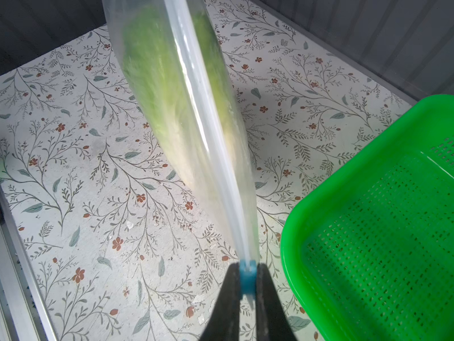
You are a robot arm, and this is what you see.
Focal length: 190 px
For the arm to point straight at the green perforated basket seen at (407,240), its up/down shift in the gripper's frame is 14 centimeters down.
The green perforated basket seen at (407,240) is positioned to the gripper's right.
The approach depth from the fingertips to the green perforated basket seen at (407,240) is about 15 centimeters.
